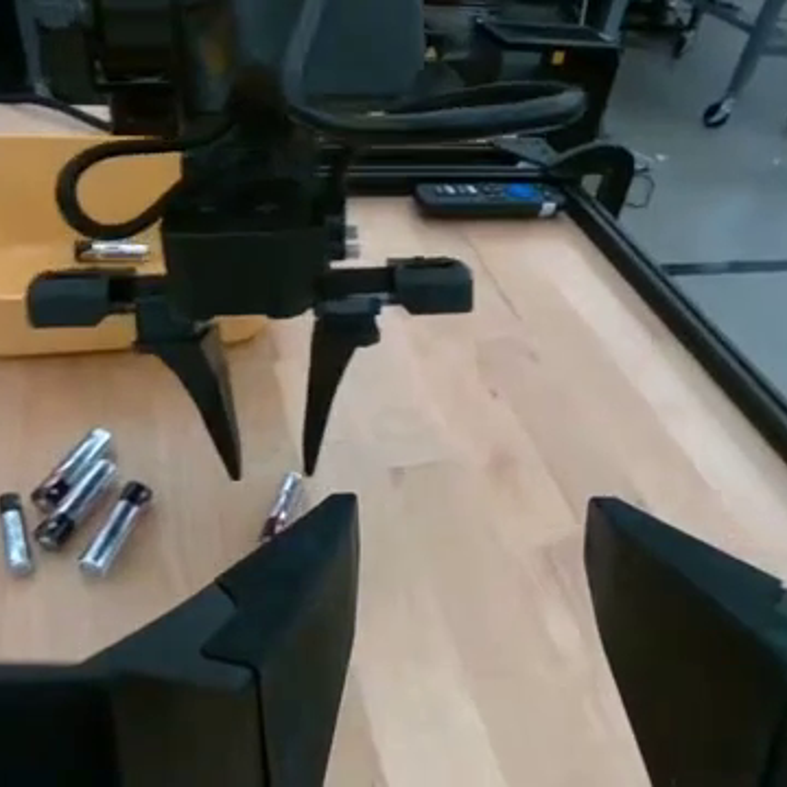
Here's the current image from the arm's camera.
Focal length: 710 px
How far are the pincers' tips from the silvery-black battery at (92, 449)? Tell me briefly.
Estimated at 12 inches.
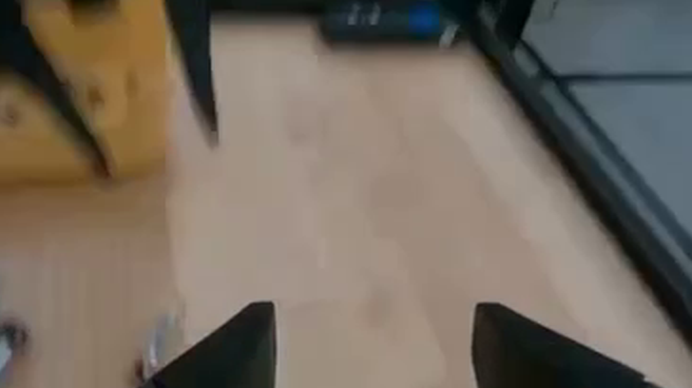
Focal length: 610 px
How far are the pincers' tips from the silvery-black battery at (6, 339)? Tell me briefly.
Estimated at 10 inches.
